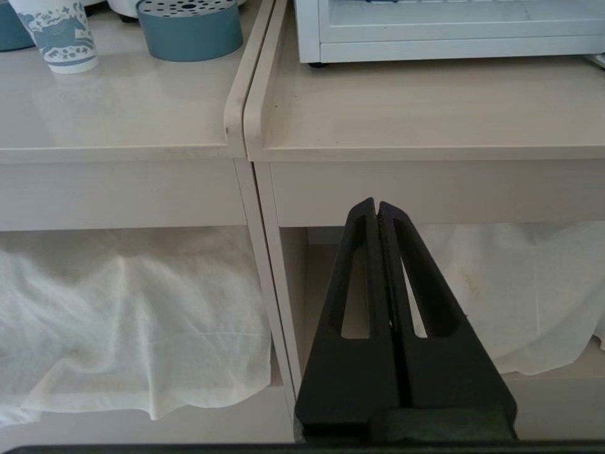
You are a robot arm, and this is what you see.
Find the distance between pixel 90,169 and the camera. Answer: 39.1 centimeters
what's the gap in depth from pixel 282,209 to pixel 521,320 Answer: 23.0 centimeters
What's the camera depth reading for pixel 306,146? Answer: 36.1 centimeters
